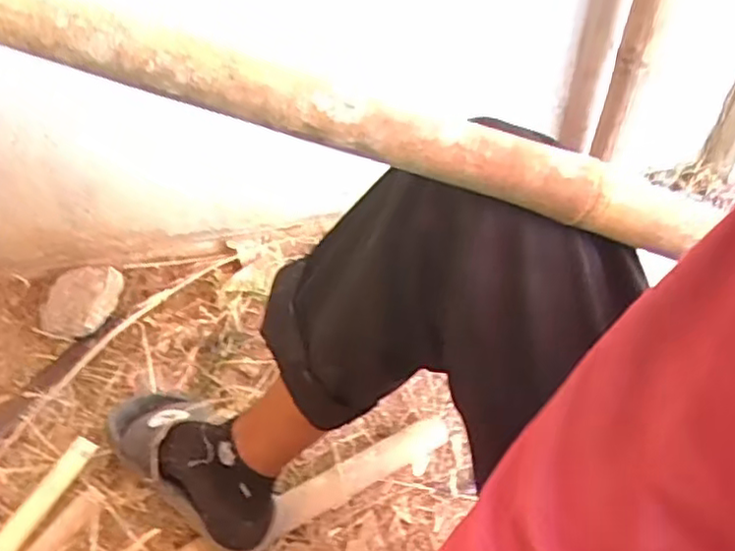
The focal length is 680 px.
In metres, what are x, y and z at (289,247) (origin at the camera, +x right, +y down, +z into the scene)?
(-0.114, -0.041, 0.991)

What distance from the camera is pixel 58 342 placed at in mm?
865

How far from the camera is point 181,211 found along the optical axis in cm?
91.7

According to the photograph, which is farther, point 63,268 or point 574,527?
point 63,268

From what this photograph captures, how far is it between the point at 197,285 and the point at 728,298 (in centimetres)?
78.9

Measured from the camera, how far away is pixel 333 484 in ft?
2.427

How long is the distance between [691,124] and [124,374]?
2.939 ft

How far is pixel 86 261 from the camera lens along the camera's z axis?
3.032ft

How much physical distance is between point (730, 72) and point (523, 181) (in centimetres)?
79.7

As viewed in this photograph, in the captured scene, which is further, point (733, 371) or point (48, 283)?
point (48, 283)

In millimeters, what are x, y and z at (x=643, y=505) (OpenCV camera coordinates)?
(108, 90, 264)

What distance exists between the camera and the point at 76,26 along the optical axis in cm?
35.6

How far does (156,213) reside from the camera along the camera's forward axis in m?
0.917

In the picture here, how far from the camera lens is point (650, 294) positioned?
274 millimetres

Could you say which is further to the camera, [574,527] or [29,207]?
[29,207]

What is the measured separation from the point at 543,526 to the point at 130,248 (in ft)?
2.571

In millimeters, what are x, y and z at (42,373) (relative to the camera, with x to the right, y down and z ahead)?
(-408, 123, 851)

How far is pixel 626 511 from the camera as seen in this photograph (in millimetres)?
268

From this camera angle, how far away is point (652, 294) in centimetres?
27.3

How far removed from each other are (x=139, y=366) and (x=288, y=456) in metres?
0.321

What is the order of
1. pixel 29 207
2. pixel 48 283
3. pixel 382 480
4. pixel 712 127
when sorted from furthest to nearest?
pixel 712 127
pixel 48 283
pixel 29 207
pixel 382 480

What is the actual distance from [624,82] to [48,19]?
739 millimetres

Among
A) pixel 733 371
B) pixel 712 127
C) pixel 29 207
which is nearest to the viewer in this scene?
pixel 733 371
